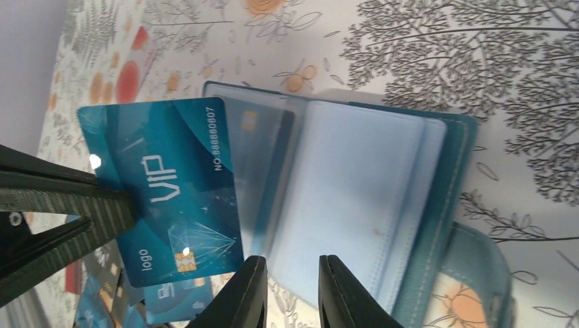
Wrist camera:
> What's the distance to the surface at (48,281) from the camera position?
16.3 inches.
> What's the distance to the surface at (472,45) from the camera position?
4.7 inches.
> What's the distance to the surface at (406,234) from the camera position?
4.7 inches.
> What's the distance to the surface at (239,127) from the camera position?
6.7 inches.
